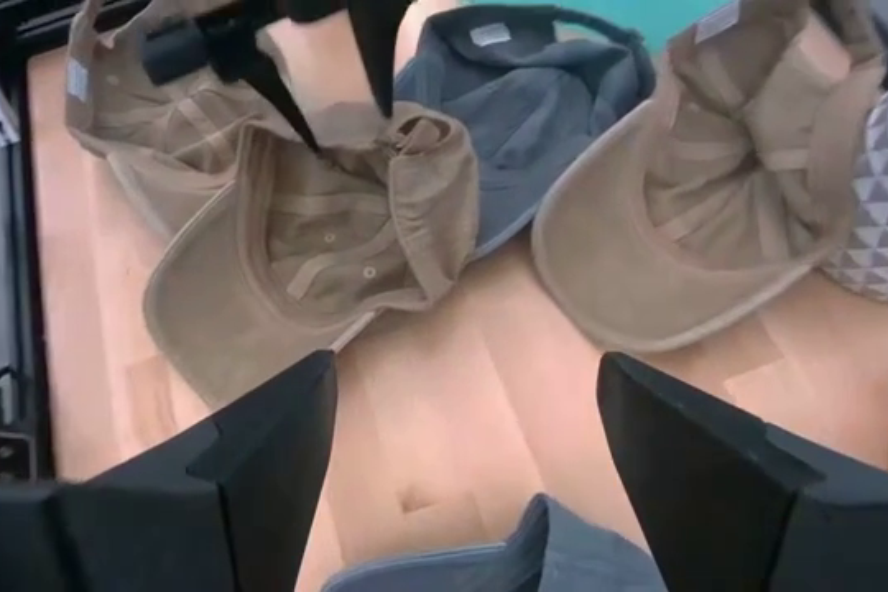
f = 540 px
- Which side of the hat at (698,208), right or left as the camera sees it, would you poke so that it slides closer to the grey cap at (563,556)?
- Right
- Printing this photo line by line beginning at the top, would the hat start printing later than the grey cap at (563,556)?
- No
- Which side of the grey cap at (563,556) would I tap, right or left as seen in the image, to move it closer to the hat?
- Left
